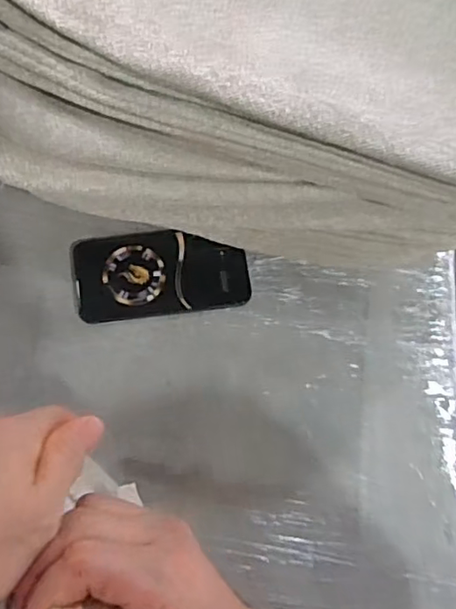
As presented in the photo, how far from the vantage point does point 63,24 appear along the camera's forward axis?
1.149ft

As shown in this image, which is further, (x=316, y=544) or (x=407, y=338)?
(x=407, y=338)

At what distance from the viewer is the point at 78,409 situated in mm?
529

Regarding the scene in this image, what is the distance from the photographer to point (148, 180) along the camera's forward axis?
0.40m

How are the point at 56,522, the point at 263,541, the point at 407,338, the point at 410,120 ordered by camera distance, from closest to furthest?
the point at 56,522, the point at 410,120, the point at 263,541, the point at 407,338

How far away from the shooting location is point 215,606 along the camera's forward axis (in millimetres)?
296

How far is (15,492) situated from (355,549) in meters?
0.36

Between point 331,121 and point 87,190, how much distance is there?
165 mm

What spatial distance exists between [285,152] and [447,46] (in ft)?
0.45

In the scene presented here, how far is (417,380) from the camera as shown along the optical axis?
0.59 m

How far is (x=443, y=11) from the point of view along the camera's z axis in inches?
16.24

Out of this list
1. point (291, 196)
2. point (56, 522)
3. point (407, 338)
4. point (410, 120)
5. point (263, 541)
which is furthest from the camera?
point (407, 338)

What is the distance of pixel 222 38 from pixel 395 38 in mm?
119

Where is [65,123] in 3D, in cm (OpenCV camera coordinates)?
(-10.8, -11.9, 37.4)

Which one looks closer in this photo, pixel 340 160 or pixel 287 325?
pixel 340 160

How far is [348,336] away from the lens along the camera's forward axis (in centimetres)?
58.4

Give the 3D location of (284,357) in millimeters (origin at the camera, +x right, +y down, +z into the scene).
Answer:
(51, 48, 572)

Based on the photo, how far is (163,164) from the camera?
0.39 m

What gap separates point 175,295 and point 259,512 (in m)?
0.21

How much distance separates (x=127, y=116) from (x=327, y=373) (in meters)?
0.32

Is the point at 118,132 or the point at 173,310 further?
the point at 173,310

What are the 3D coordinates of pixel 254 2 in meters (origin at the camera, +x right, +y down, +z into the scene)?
(0.017, -0.208, 0.402)

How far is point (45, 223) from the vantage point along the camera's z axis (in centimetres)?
57.7
